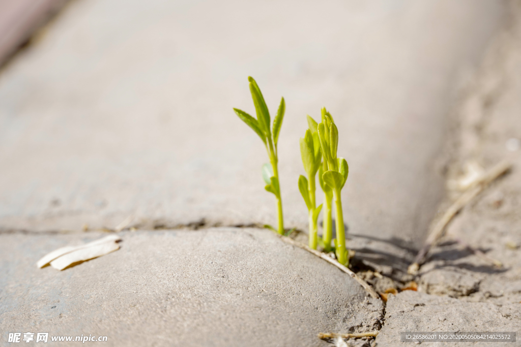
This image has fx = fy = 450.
Input: Next, the distance between the thin brown stick at pixel (455, 210) and the green stem at pixel (279, 197). (Unit: cm) Round it. Number only.
Output: 7
Input: Next, the distance between the green leaf at pixel (260, 107) and the white dried leaf fragment at pixel (73, 248). (Unit: cm) Round it. Number only.
Output: 7
Input: Tell me the distance between the camera and the green stem at pixel (279, 197). (Unit: cm) Round it. Number only.
Output: 12
Input: Which is farther out, the green leaf at pixel (260, 107) or the thin brown stick at pixel (455, 210)?
Output: thin brown stick
